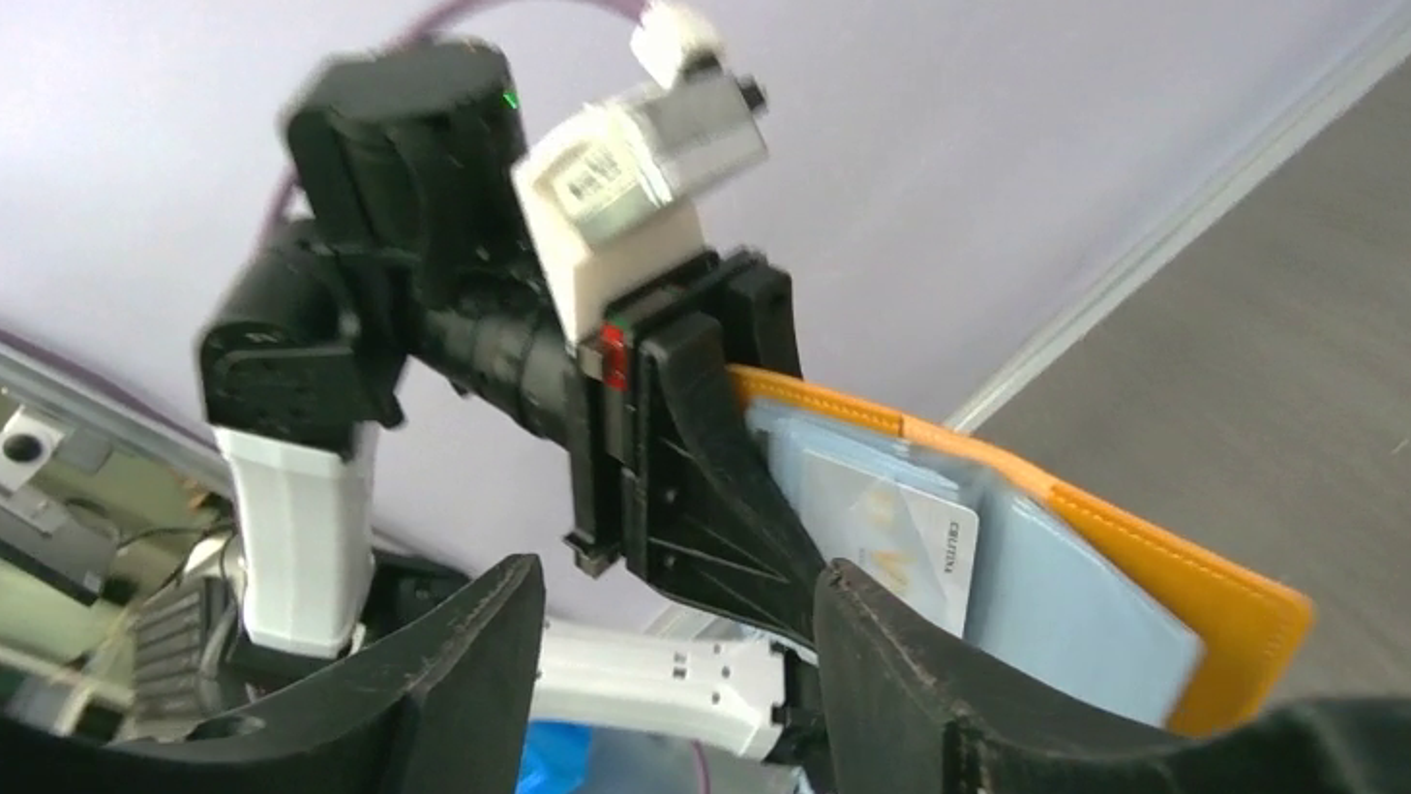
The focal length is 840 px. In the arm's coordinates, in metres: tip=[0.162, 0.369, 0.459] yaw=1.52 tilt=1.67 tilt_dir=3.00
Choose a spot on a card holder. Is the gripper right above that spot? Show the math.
Card holder: at (1245, 614)
Where the gripper would land: below the image
Error right in the image ≈ 0.070 m
Error up in the image ≈ 0.009 m
Image right, in the arm's axes = (cos(yaw), sin(yaw)) = (cos(1.52), sin(1.52)) = (0.051, 0.999)
Image up, in the arm's axes = (-sin(yaw), cos(yaw)) = (-0.999, 0.051)
Move = error right × image right + error up × image up = 0.070 × (0.051, 0.999) + 0.009 × (-0.999, 0.051) = (-0.005, 0.070) m
Target = tip + move = (0.162, 0.369) + (-0.005, 0.070) = (0.157, 0.439) m
Length of the move = √((-0.005)² + 0.070²) = 0.070 m
Lined up (within 0.02 m)? 0.070 ≥ 0.02, so no
